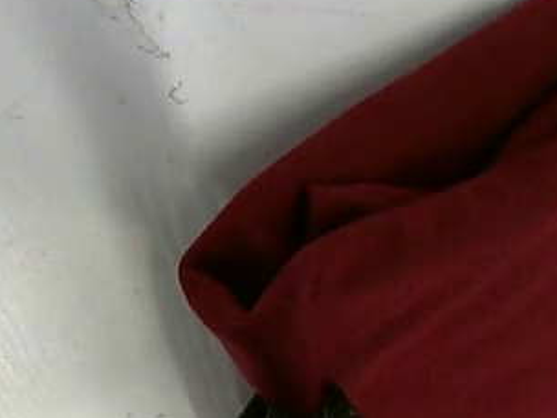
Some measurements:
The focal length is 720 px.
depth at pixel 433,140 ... 17 cm
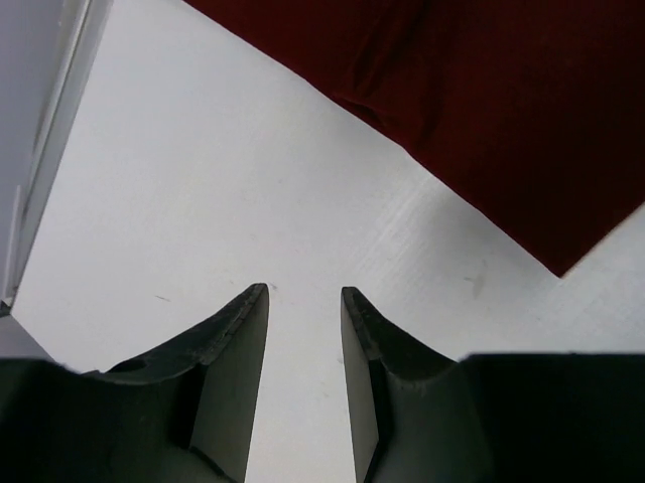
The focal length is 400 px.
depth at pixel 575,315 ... 26 cm
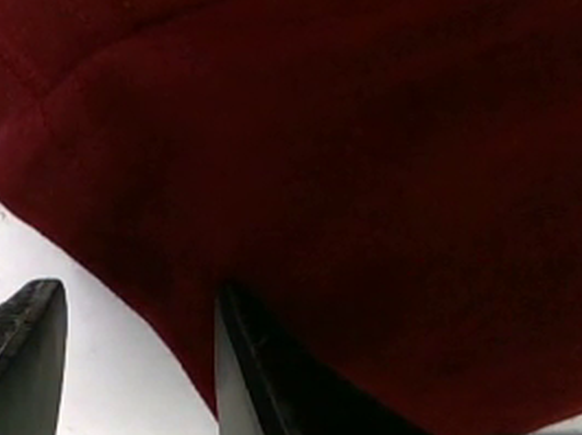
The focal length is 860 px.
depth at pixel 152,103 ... 13 cm
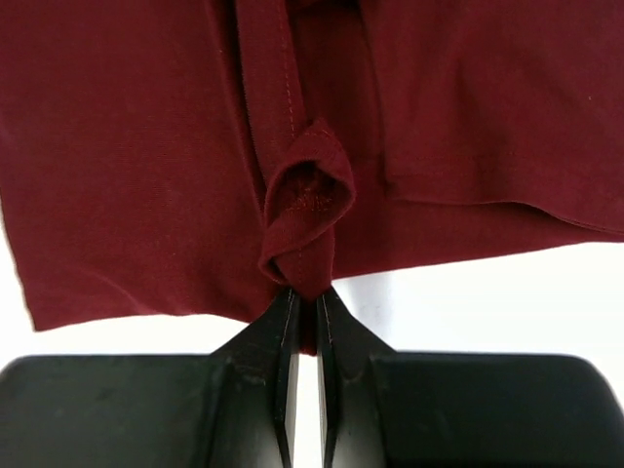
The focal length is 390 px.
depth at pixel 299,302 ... 13 cm
